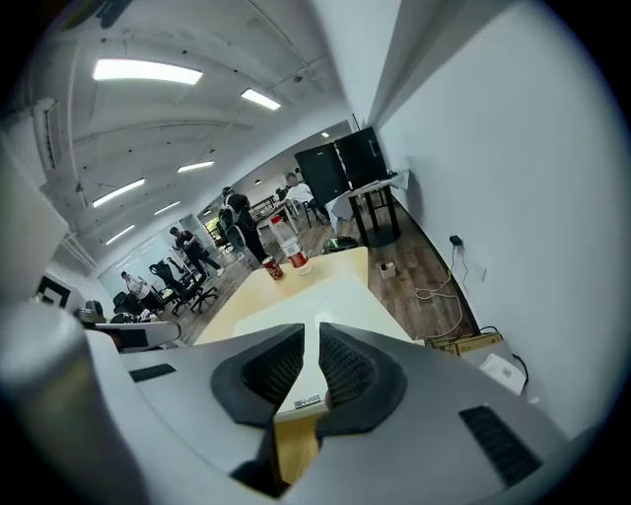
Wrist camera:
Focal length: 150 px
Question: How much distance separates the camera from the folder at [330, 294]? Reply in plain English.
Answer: It's roughly 12 in from the lens.

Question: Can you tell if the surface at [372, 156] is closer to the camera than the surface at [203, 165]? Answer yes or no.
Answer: Yes.

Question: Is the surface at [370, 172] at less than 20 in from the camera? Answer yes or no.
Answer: No.

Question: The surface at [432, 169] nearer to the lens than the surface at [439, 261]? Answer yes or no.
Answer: Yes.

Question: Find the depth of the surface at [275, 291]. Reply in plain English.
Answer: About 21 in.

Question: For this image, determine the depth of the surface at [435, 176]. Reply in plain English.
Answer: 32 in or so.

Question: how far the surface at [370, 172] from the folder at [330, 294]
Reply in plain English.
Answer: It's about 50 in.

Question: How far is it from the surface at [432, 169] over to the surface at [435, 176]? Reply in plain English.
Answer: It comes to 2 in.

